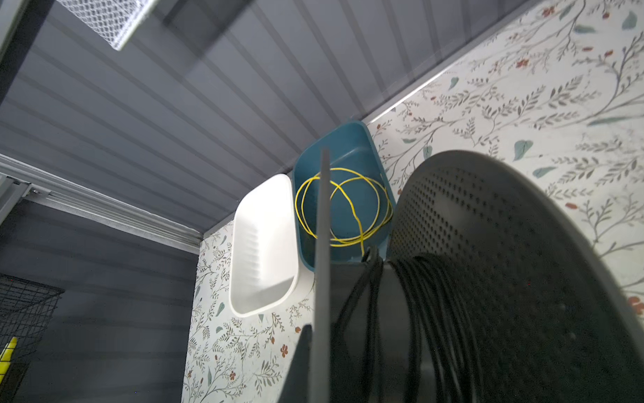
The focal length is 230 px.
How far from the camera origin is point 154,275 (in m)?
0.599

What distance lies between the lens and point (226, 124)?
48.4 centimetres

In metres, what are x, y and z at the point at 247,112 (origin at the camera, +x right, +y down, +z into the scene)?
(-0.151, -0.167, 0.474)

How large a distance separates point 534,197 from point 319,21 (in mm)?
419

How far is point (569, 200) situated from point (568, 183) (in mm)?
21

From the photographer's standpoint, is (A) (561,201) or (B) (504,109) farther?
(B) (504,109)

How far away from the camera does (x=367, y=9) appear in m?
0.384

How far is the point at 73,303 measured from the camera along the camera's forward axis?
1.490 feet

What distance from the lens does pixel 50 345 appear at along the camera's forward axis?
0.407 meters

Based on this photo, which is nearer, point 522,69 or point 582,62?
point 582,62

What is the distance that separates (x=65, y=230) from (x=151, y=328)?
269mm

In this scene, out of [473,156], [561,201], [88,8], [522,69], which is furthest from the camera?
[522,69]

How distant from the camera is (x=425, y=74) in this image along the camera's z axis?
48.9 centimetres

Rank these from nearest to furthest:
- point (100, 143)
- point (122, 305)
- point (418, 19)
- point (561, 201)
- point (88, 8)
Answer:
point (88, 8)
point (561, 201)
point (418, 19)
point (100, 143)
point (122, 305)

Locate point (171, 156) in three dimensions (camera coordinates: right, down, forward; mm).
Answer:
(-331, -92, 514)

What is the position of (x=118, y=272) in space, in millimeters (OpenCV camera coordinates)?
(-473, 153, 538)

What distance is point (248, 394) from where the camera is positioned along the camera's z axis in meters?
0.397

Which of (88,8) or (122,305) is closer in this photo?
(88,8)

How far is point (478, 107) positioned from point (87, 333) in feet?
2.637

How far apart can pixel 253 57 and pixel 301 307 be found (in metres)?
0.409

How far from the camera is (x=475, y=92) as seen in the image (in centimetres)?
38.5

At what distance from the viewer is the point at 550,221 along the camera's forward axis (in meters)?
0.065

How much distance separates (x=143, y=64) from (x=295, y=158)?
32.5 cm
